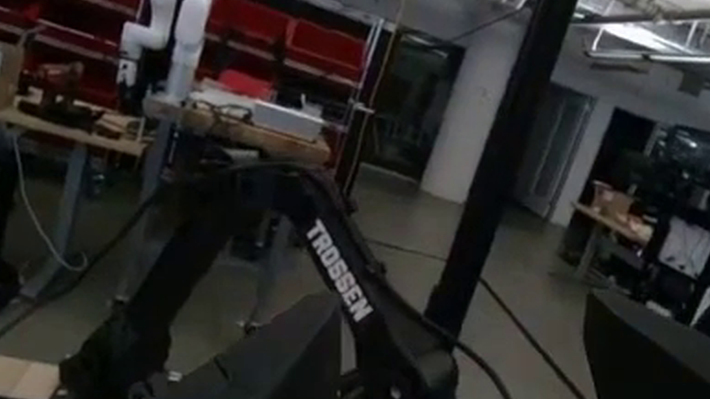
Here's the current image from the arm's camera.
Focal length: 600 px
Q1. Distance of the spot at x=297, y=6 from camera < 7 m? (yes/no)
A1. yes

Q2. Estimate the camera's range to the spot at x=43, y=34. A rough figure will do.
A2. 4.2 m

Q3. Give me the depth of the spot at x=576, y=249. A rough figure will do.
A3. 5.5 m

